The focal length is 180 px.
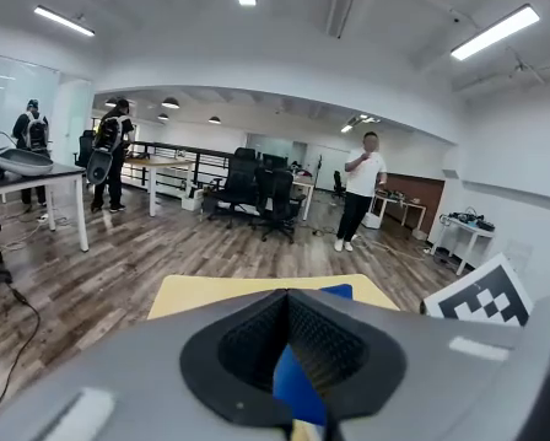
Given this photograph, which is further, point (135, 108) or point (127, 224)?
point (135, 108)

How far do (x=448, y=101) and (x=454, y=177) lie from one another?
150.8 centimetres

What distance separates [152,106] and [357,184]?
6.47 m

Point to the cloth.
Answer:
[296, 380]

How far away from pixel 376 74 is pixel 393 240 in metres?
3.10

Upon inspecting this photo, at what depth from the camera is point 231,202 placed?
2513 millimetres

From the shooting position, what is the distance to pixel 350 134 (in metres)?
4.51

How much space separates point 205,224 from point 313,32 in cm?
362.3

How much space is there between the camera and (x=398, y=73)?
2233mm

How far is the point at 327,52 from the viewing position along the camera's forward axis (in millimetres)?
2286

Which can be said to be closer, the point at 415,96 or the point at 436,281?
the point at 436,281

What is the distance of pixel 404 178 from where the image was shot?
4501 millimetres

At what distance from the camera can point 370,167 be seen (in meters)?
2.17

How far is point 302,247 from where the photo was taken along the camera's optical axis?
2.43 meters

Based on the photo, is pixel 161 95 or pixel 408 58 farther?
pixel 161 95

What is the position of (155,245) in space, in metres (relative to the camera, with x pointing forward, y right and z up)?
(1.806, -1.266, -0.282)

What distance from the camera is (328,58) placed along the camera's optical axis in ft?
7.62

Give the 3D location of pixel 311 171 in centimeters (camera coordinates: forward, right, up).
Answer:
(505.8, 102.4, 139.1)
